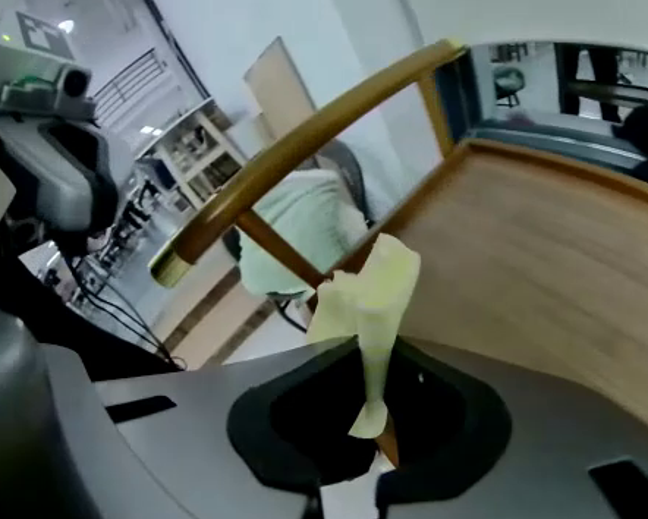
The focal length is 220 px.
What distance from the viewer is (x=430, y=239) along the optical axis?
194 mm

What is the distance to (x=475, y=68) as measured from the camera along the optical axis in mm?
507

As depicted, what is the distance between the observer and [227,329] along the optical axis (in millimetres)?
1226

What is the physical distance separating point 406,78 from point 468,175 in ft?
0.420

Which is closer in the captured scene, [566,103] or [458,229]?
[458,229]

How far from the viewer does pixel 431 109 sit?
0.643 ft

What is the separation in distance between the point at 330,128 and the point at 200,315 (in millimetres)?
1531

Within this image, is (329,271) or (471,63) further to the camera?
(471,63)

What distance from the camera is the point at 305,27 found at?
41.5 centimetres

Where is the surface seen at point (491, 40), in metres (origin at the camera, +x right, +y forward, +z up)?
(0.339, 0.250, 0.475)

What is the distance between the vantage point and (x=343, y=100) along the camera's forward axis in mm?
159

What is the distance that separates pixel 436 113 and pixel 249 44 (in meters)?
1.006

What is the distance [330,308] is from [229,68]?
5.393 ft

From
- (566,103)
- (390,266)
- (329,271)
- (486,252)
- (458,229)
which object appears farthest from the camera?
(566,103)

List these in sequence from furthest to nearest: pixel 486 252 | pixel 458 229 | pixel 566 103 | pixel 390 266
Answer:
pixel 566 103
pixel 458 229
pixel 486 252
pixel 390 266

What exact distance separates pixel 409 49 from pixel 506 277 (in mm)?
639

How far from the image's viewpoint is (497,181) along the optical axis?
17.8 centimetres

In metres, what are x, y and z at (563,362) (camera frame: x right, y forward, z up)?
(0.140, 0.083, -0.072)

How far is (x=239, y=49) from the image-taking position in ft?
2.618

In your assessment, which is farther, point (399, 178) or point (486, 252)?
point (399, 178)

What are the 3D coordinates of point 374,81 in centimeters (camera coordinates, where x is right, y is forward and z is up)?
(3.9, 15.8, 16.0)

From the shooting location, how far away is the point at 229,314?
1.288 meters

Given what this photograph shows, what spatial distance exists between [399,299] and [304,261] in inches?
5.32
